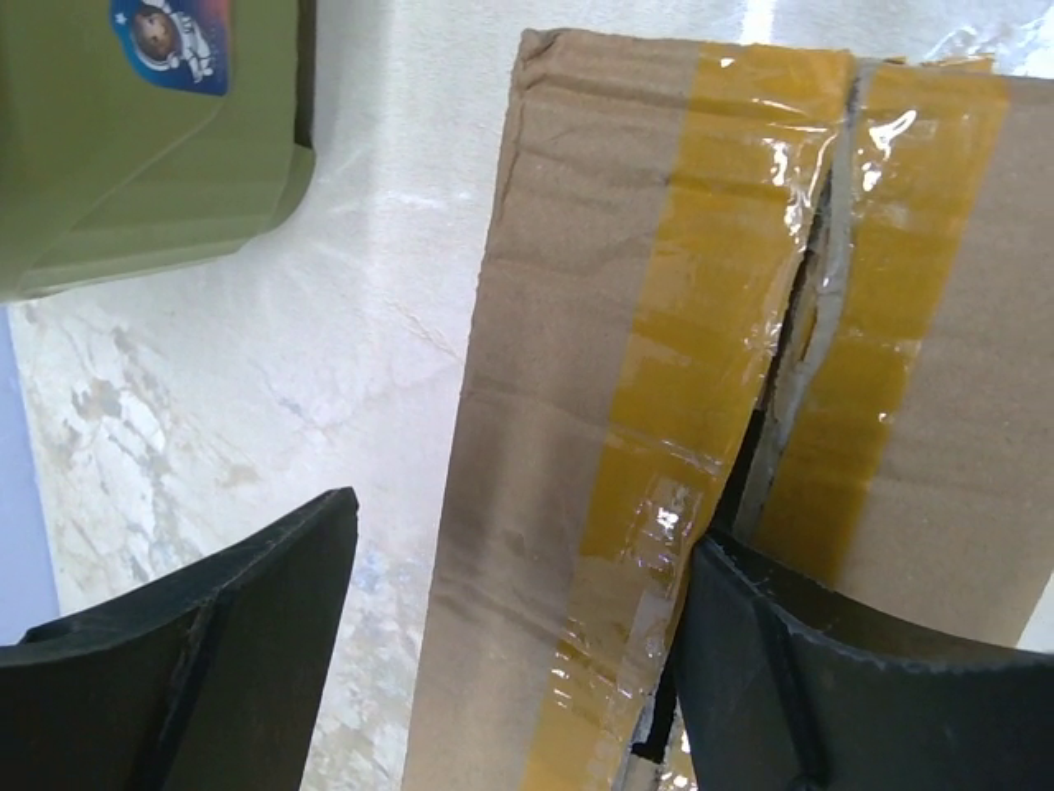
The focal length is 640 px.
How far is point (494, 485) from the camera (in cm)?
13.5
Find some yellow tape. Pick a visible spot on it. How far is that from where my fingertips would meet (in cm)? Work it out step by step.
Where the fingertips would meet: pixel (502, 507), depth ≈ 14.8 cm
Yellow tape: pixel (766, 106), depth ≈ 10.0 cm
Forward = object depth − fingertip depth = 10.0 − 14.8 = -4.8 cm
Right of the fingertips ≈ 4.4 cm
Down from the fingertips ≈ -7.0 cm
Distance = √(forward² + right² + down²) = √((-4.8)² + 4.4² + (-7.0)²) = 9.6 cm
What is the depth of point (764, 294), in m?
0.106
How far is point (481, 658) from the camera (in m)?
0.144
